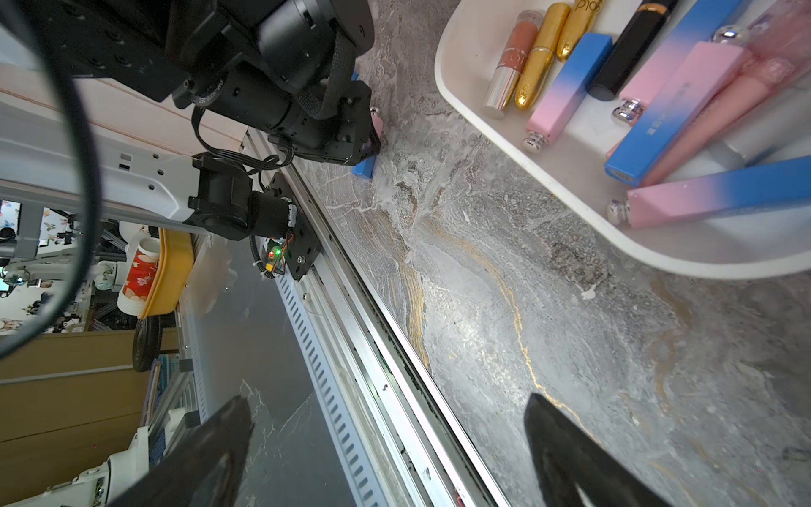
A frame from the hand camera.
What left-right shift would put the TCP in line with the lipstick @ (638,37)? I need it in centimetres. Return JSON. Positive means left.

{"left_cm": -16.2}

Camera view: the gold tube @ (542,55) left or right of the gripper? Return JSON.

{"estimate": "right"}

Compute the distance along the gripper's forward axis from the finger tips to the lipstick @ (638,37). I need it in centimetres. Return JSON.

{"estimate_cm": 16.7}

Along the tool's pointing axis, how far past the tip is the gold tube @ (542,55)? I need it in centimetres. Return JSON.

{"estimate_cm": 20.3}

